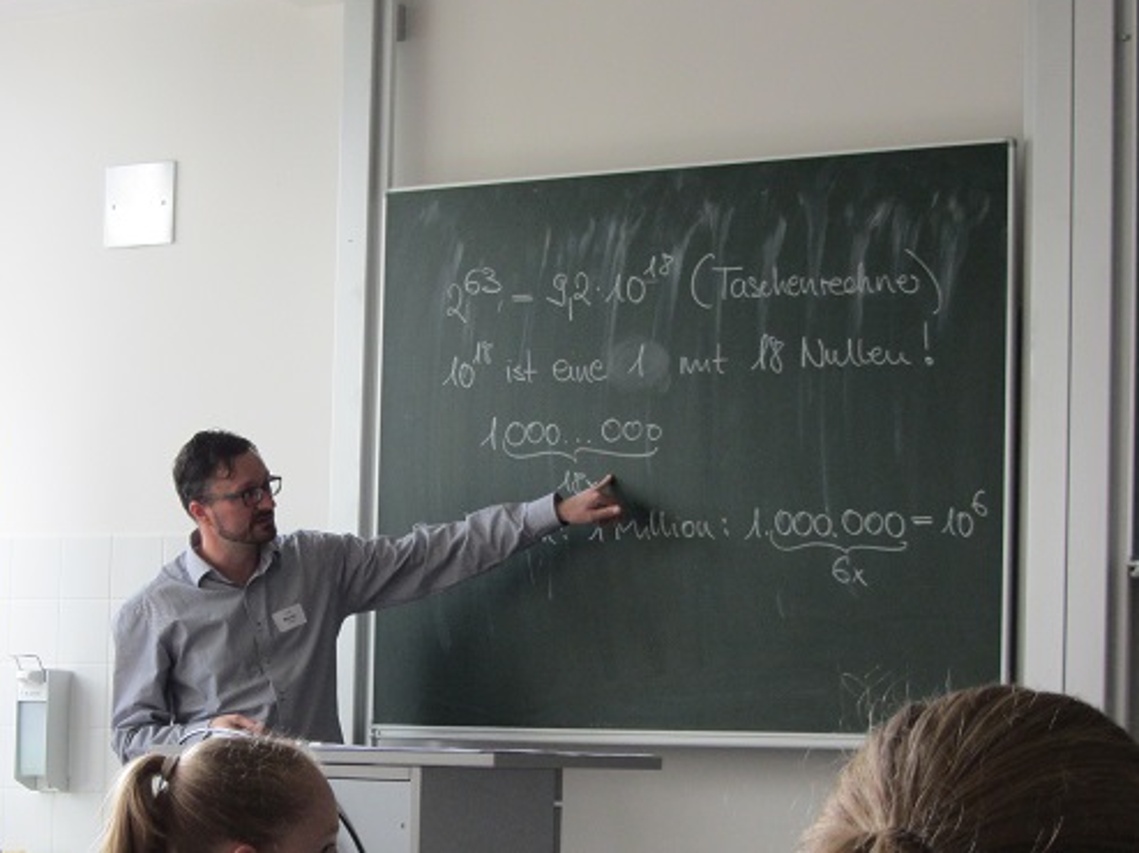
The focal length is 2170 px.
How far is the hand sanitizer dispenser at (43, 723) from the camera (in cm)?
543.8
